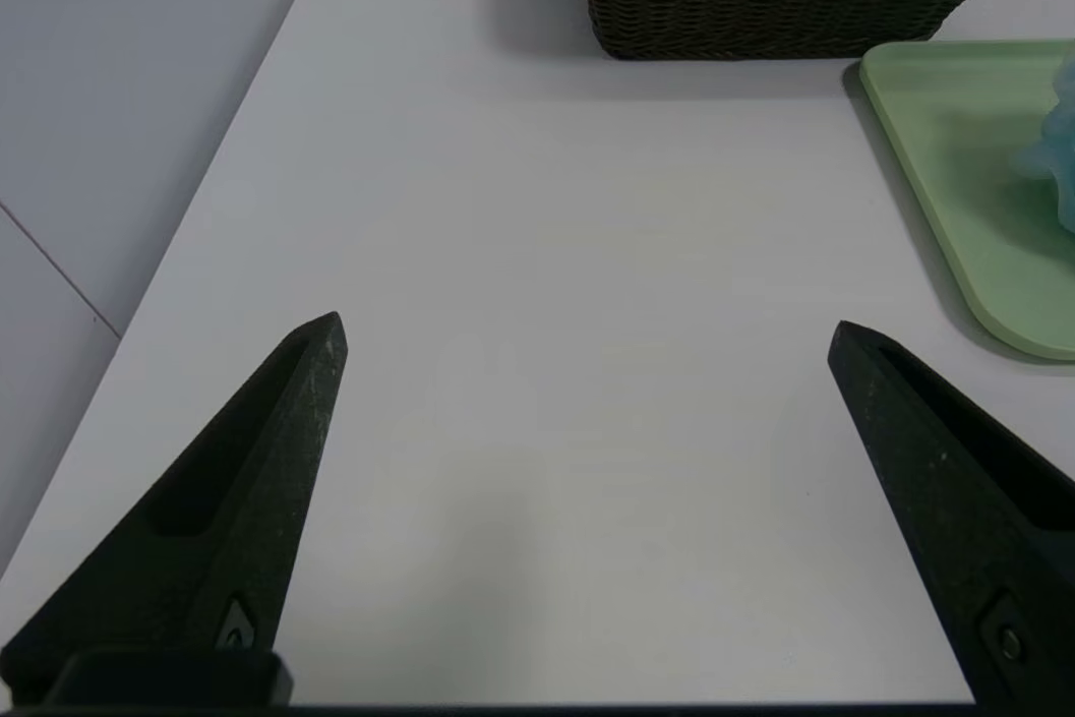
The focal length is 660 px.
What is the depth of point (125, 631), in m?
0.062
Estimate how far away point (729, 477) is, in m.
0.277
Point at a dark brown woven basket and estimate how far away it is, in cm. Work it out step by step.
Pixel: (661, 21)
Opposite edges: (593, 22), (942, 22)
Size in the image = 942 - 593 = 349 px
Actual size ≈ 23.5 cm
Depth = focal length * actual size / size in the image = 660 * 23.5 / 349 = 44.4 cm
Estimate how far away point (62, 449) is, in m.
0.322
